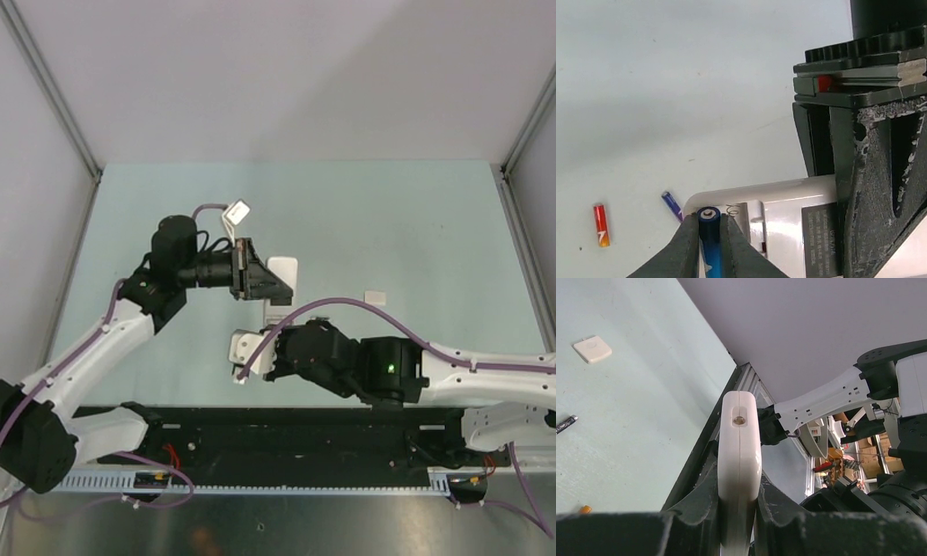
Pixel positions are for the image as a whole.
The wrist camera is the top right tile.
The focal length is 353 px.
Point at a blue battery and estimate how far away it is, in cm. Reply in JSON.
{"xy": [709, 243], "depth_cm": 13.4}
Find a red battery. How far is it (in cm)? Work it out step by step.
Position in the image: (601, 224)
Edge pixels: (598, 204), (604, 247)
Apparent size = √((604 - 598)² + (247 - 204)²) = 43 px
Actual size ≈ 4.4 cm
Depth = focal length × actual size / apparent size = 353 × 4.4 / 43 = 36.1 cm
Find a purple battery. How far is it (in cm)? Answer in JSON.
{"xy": [672, 202], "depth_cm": 41.3}
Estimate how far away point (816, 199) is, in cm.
15.7
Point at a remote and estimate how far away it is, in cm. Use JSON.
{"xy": [775, 232], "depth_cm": 15.7}
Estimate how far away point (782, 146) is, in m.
0.546
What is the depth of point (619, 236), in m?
0.376
